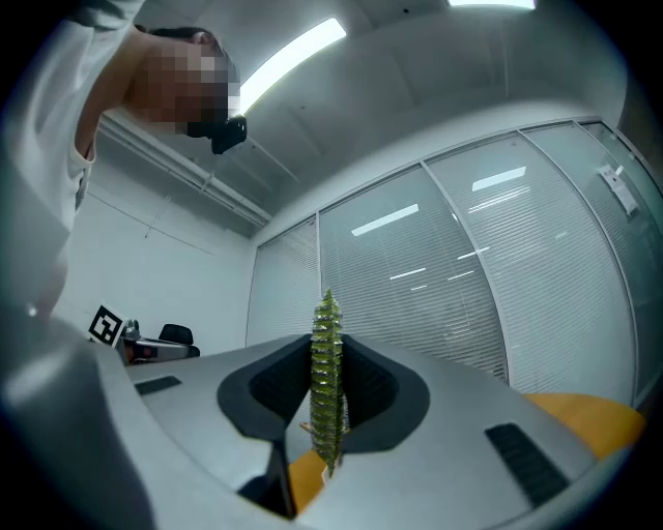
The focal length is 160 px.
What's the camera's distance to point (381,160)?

135.2 centimetres

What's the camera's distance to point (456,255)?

77.2 centimetres

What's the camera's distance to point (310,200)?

175.8 centimetres

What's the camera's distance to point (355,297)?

105.1 centimetres

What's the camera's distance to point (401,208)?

108.1 centimetres

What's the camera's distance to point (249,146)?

188.3 centimetres

